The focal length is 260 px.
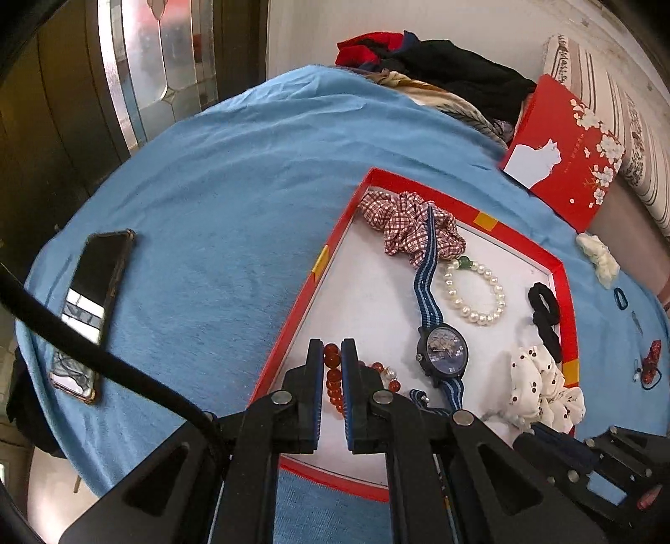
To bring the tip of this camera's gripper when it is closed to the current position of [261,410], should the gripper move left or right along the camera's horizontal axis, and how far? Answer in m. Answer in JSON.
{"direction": "left", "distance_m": 0.023}

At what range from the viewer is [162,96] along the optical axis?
45.8 centimetres

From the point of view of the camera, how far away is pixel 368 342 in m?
0.171

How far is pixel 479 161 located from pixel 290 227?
35.4 cm

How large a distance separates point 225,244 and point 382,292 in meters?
0.134

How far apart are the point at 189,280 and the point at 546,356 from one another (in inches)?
11.62

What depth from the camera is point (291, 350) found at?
0.158 metres

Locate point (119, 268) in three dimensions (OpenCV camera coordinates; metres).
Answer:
(-0.183, -0.010, 0.164)

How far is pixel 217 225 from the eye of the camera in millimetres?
209

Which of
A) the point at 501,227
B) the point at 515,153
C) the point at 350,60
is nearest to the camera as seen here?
the point at 501,227

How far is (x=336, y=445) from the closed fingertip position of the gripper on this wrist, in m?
0.066

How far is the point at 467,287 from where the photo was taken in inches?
8.20

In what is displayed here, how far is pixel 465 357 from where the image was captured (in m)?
0.160

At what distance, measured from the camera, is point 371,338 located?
0.173 meters

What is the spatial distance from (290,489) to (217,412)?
6.7 centimetres

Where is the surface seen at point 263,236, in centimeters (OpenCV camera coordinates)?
(-5.9, -3.6, 20.9)

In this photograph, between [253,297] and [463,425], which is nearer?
[463,425]

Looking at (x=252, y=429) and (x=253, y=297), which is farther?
(x=253, y=297)

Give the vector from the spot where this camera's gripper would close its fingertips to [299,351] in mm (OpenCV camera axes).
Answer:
(-22, 11, 29)

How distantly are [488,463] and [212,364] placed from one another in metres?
0.161

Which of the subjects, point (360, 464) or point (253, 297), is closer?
point (360, 464)

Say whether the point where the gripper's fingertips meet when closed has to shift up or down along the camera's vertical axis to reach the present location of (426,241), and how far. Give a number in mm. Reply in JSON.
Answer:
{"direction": "up", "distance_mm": 64}

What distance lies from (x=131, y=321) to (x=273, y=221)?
14.9 cm

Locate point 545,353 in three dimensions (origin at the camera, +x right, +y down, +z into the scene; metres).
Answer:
(0.176, 0.061, 0.152)

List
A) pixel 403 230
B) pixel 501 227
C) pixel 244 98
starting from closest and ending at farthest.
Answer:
pixel 403 230, pixel 501 227, pixel 244 98

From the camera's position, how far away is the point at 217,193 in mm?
229

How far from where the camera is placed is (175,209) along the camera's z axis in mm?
213
